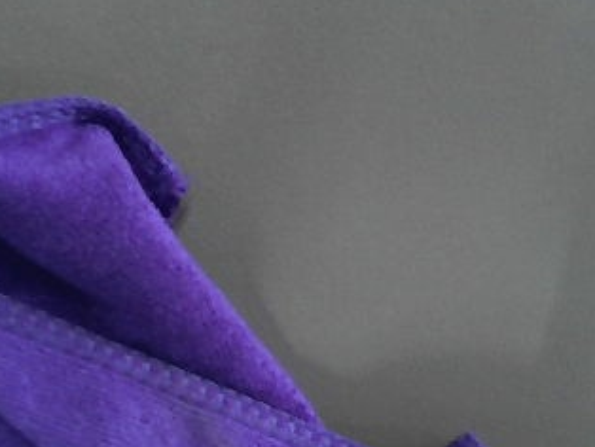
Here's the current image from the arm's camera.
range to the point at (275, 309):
0.198 metres
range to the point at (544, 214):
0.199 metres
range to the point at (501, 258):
0.200 metres
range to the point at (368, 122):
0.193 metres
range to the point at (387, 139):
0.194 metres
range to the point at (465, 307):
0.201 metres
